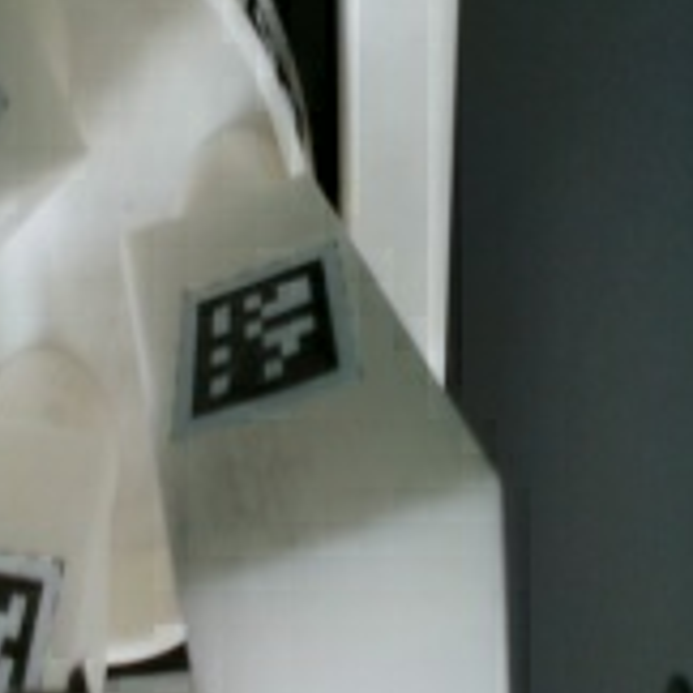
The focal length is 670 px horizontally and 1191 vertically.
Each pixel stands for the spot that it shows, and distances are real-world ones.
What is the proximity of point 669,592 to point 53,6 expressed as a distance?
0.626 ft

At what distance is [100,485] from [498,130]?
0.103m

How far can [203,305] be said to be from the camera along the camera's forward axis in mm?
104

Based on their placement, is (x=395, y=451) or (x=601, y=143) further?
(x=601, y=143)

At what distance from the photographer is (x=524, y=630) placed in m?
0.207

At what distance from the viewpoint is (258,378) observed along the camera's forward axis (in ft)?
0.298

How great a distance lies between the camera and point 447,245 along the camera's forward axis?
139mm

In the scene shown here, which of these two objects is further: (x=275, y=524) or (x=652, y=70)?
(x=652, y=70)

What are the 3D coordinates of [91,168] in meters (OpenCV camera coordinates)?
(-0.056, -0.022, 0.150)

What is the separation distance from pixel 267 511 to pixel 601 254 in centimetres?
12.8

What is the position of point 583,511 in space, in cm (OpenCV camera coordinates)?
(6.9, 2.7, 19.8)

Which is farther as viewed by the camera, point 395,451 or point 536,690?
point 536,690

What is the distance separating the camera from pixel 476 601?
74 millimetres

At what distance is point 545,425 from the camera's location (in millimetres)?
189

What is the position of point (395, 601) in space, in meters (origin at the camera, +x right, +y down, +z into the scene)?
(0.005, 0.016, 0.073)

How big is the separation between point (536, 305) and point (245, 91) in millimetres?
83

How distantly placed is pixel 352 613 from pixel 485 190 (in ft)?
0.357

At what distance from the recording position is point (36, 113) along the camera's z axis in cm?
11.6

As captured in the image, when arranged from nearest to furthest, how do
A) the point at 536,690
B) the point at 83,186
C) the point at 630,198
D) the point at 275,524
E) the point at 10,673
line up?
the point at 275,524
the point at 10,673
the point at 83,186
the point at 630,198
the point at 536,690

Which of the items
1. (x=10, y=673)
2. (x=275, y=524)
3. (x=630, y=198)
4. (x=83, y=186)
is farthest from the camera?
(x=630, y=198)

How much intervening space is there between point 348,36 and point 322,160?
0.037m

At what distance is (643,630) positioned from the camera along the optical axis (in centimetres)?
21.1

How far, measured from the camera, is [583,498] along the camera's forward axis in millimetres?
196
